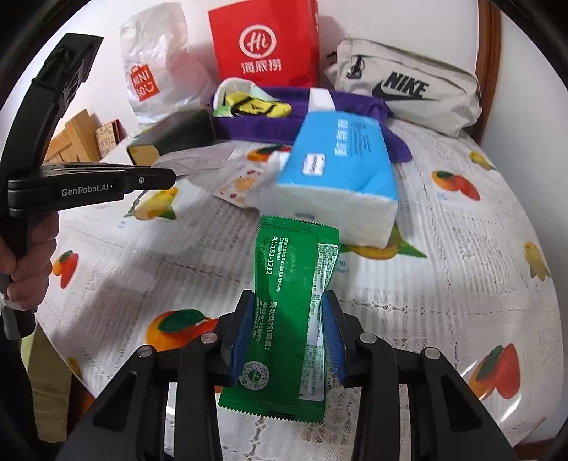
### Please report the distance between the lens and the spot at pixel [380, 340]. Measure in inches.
~2.9 inches

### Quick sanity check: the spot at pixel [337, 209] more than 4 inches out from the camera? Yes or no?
Yes

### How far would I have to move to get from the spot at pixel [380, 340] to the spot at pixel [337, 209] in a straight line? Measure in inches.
~3.9 inches

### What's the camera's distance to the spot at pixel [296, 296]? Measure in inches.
~4.9 inches

